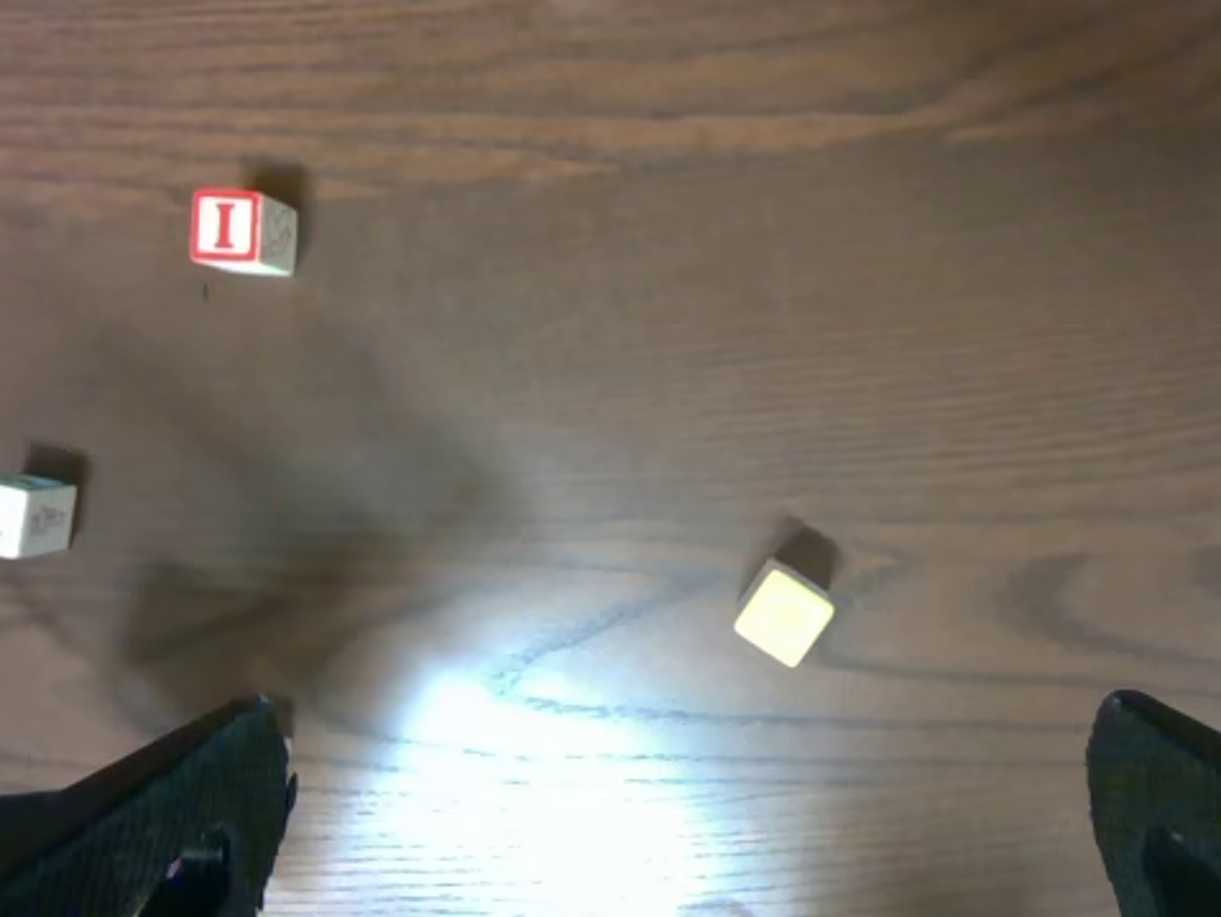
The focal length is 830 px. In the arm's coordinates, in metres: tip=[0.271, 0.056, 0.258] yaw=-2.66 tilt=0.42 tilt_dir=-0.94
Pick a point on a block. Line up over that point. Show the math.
Block: at (16, 507)
Where the gripper would land: (721, 528)
Error right in the picture ≈ -0.304 m
Error up in the picture ≈ 0.007 m
Picture right, in the arm's axes = (cos(yaw), sin(yaw)) = (cos(-2.66), sin(-2.66)) = (-0.886, -0.463)
Picture up, in the arm's axes = (-sin(yaw), cos(yaw)) = (0.463, -0.886)
Move = error right · picture right + error up · picture up = -0.304 · (-0.886, -0.463) + 0.007 · (0.463, -0.886) = (0.273, 0.135) m
New position = tip + move = (0.271, 0.056) + (0.273, 0.135) = (0.544, 0.191) m
Length of the move = √(0.273² + 0.135²) = 0.305 m
Already lined up (within 0.02 m)? 0.305 ≥ 0.02, so no
